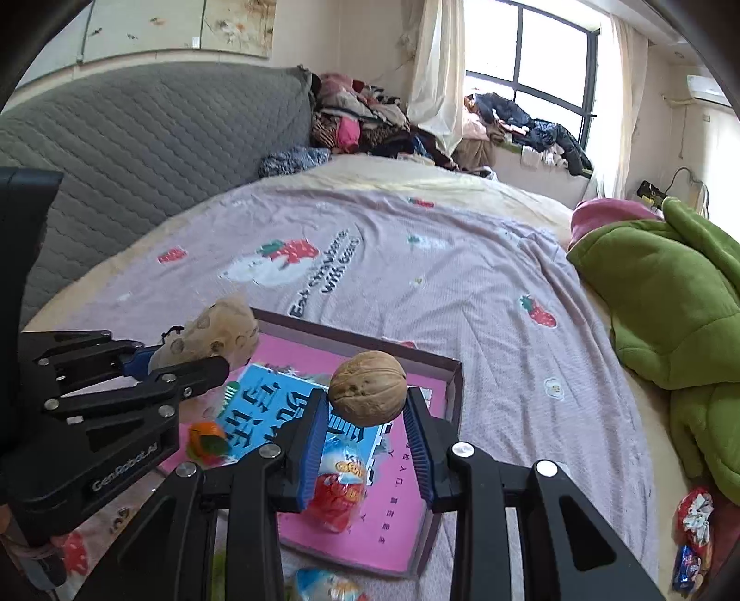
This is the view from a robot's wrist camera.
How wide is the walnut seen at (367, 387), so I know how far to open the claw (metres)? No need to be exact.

About 0.03 metres.

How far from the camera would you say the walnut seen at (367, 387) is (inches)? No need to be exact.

About 4 inches.

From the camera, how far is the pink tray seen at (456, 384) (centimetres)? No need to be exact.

About 29 centimetres.

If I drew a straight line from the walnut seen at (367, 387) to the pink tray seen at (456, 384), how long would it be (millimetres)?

About 208 millimetres.

